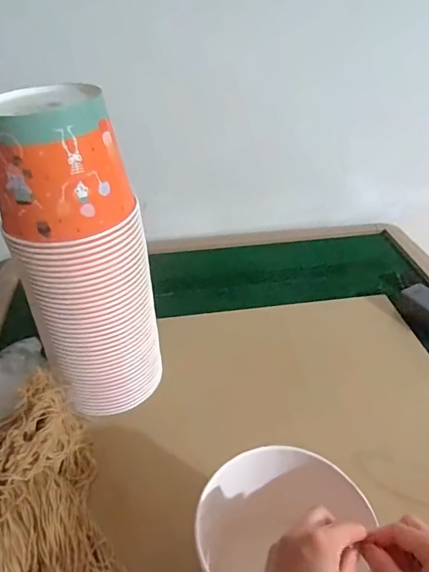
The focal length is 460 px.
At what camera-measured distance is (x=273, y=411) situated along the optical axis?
34.84 inches

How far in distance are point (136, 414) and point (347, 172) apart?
0.946 metres

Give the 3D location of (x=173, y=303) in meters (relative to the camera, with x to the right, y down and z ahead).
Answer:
(-0.086, 0.036, 0.962)

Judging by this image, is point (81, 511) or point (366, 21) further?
point (366, 21)

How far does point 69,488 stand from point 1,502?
72 millimetres

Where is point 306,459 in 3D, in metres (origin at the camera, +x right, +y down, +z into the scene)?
(0.096, 0.180, 0.471)

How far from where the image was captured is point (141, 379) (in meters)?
0.663

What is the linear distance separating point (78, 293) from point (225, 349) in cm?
41.8

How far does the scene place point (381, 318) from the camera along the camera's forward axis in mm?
831

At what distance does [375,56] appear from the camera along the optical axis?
1.233 m

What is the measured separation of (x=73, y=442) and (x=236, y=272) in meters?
0.526

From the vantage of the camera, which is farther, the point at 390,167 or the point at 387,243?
the point at 390,167

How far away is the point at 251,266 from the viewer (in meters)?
1.012

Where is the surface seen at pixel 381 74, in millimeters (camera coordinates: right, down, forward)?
(447, -566, 1248)

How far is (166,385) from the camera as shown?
2.905ft

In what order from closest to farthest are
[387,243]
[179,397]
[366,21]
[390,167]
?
1. [179,397]
2. [387,243]
3. [366,21]
4. [390,167]

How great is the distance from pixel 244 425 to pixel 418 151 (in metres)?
0.923

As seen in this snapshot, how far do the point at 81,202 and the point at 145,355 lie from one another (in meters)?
0.257

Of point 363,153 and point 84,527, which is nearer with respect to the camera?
point 84,527

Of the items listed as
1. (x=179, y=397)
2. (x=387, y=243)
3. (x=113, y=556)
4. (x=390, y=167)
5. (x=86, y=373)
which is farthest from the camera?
(x=390, y=167)

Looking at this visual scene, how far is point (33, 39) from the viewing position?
1162 mm

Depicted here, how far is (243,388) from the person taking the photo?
903 mm

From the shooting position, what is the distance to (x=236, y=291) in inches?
39.51
